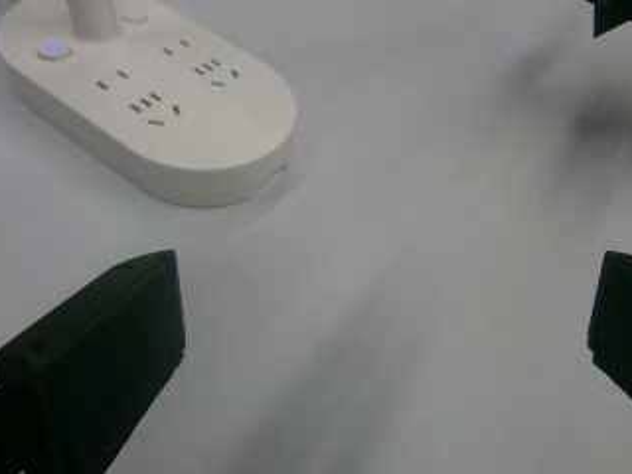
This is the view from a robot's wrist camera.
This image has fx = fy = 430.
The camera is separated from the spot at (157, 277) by 3.1 inches.
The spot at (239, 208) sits 9.2 inches from the camera.
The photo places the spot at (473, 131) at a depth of 11.8 inches.
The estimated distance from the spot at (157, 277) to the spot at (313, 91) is 9.7 inches.
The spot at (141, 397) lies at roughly 3.0 inches from the camera.
